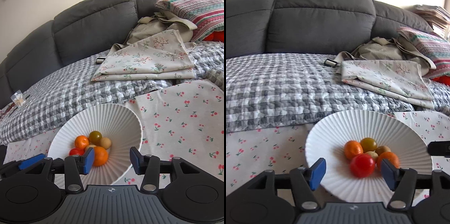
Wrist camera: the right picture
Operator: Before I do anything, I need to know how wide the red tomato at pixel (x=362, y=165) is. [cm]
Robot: 3.8 centimeters
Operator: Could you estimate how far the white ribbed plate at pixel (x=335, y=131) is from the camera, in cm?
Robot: 27.7 centimeters
